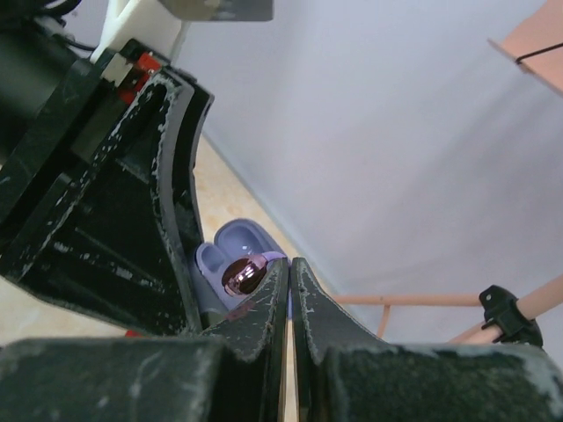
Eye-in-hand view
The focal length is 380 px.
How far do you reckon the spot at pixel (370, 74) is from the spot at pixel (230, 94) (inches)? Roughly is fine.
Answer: ~11 inches
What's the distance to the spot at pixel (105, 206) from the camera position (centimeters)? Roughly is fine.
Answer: Somewhere near 15 centimeters.
